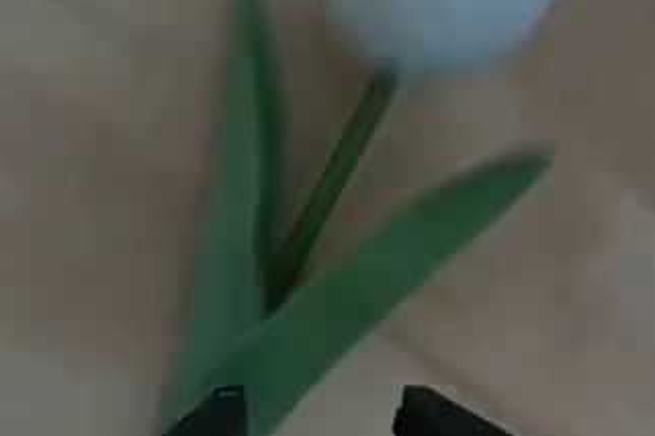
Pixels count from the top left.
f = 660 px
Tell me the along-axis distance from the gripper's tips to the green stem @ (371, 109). 2.3 cm.
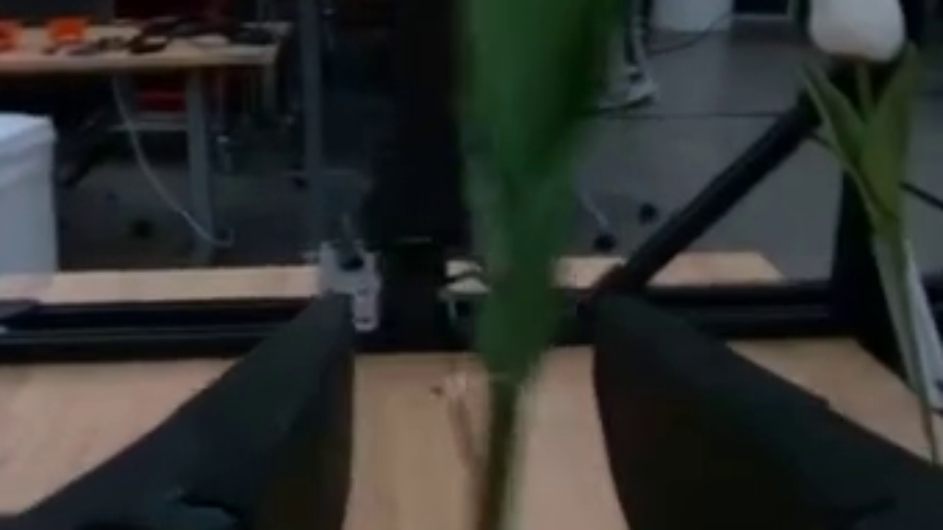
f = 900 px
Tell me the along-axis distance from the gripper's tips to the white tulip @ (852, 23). 25.4 cm.
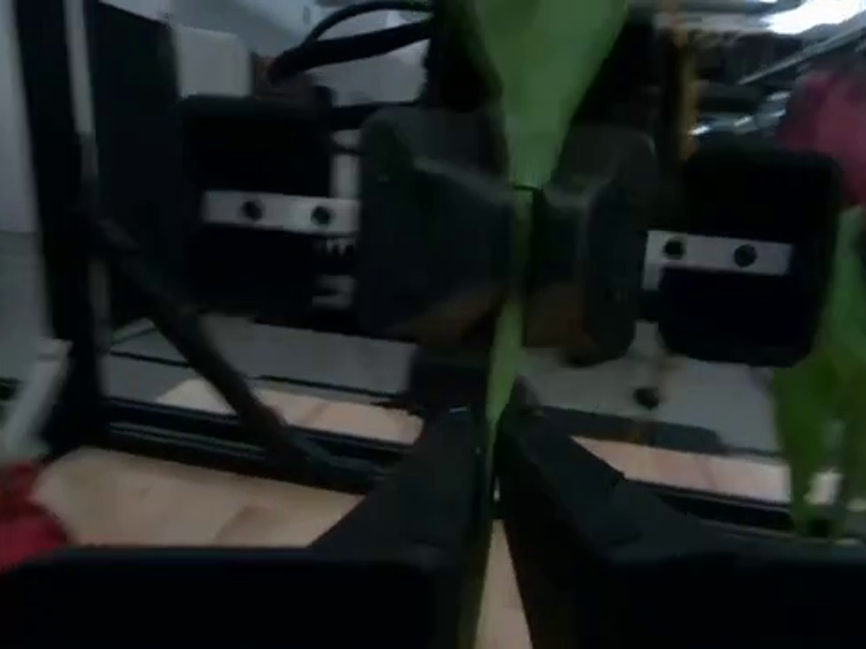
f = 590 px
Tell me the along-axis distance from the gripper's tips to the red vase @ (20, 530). 17.1 cm.
